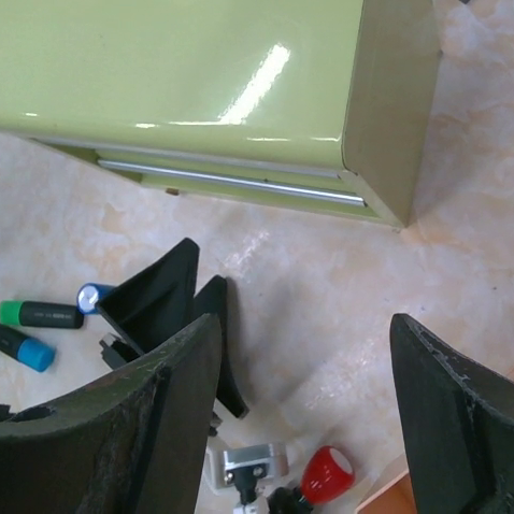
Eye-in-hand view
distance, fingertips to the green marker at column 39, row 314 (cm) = 43.6
